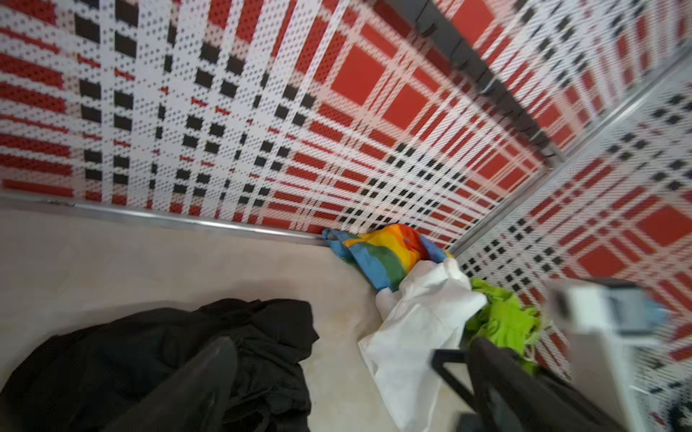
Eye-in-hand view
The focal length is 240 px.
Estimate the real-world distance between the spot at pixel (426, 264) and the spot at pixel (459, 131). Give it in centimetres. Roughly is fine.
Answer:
Approx. 31cm.
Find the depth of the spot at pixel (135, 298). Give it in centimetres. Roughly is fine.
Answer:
Approx. 33cm.
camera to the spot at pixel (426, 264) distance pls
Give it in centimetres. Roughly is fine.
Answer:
Approx. 61cm.
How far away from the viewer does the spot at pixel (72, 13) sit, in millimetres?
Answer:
Approx. 252mm.
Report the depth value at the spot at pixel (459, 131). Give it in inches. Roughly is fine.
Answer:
Approx. 21in.
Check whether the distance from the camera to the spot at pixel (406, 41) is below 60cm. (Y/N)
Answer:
Y.
